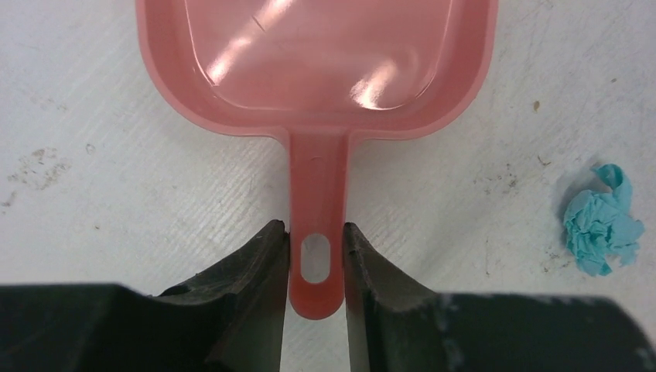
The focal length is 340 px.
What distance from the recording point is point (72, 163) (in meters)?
0.162

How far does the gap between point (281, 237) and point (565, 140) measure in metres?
0.157

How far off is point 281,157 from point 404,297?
11.2cm

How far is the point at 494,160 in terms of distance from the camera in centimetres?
17.3

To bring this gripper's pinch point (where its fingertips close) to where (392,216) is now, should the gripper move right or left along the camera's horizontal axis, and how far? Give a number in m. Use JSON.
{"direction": "right", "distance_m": 0.040}

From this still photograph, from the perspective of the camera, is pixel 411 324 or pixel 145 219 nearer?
pixel 411 324

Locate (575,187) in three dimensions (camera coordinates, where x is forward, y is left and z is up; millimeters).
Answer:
(177, -134, 1)

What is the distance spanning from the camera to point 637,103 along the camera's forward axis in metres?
0.173

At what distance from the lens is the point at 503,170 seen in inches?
6.85

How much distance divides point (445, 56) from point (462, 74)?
1.6 cm

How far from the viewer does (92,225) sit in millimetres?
167

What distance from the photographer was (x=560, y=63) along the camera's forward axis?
0.554ft

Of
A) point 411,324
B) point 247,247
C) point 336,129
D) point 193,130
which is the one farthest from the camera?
point 193,130

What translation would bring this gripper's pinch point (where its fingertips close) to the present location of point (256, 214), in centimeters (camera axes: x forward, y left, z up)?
(2.1, 3.0, 0.5)

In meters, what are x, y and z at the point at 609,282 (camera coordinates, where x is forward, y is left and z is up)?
(0.185, -0.159, -0.051)

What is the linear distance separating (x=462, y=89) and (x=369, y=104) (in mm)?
42

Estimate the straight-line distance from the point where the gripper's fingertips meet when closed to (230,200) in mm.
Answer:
49

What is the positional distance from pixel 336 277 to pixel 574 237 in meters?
0.127

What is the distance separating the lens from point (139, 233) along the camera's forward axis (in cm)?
16.8

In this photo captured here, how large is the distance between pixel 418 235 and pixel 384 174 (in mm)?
37

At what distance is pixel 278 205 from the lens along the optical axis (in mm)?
170

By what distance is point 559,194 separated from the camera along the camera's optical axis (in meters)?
0.177

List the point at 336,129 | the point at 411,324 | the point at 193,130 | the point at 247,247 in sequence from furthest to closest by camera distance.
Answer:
the point at 193,130 → the point at 336,129 → the point at 247,247 → the point at 411,324

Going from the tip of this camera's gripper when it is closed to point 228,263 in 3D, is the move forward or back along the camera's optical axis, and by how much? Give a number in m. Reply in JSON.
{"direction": "back", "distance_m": 0.055}

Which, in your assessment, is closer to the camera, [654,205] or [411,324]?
[411,324]

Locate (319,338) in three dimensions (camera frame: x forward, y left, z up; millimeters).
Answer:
(180, 4, -80)

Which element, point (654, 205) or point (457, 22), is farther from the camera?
point (654, 205)
